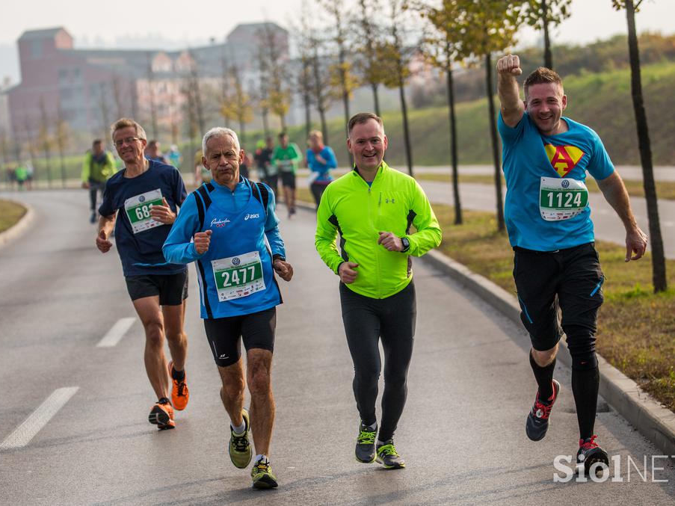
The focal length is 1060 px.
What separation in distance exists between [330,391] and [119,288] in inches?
309

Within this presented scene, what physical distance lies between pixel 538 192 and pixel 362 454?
1690 mm

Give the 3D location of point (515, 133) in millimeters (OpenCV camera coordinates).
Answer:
(948, -637, 5640)

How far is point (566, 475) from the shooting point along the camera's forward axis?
17.8ft

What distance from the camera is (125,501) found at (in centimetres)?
532

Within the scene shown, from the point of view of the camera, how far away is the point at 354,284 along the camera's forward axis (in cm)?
559

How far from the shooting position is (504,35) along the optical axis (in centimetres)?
1625

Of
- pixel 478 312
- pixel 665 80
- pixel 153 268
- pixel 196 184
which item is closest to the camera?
pixel 153 268

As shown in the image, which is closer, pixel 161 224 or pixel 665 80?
pixel 161 224

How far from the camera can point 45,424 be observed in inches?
281

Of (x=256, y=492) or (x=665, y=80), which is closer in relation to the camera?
(x=256, y=492)

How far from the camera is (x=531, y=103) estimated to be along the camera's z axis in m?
5.65

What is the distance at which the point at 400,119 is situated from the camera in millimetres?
79623

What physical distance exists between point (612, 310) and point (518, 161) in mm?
4381

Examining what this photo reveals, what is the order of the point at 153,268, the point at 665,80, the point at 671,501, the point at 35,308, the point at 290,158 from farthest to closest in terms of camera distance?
the point at 665,80
the point at 290,158
the point at 35,308
the point at 153,268
the point at 671,501

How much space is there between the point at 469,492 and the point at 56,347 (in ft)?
20.1

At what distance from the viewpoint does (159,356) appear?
23.1 ft

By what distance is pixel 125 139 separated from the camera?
23.0ft

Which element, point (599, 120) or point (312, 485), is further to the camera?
point (599, 120)

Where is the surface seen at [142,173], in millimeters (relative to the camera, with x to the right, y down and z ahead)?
(-1327, -539, 7204)

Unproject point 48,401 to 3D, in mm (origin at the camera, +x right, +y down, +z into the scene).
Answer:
(-2143, 1102, 7845)

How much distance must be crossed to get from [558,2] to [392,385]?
7968 millimetres

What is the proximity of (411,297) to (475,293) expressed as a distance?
22.8 ft
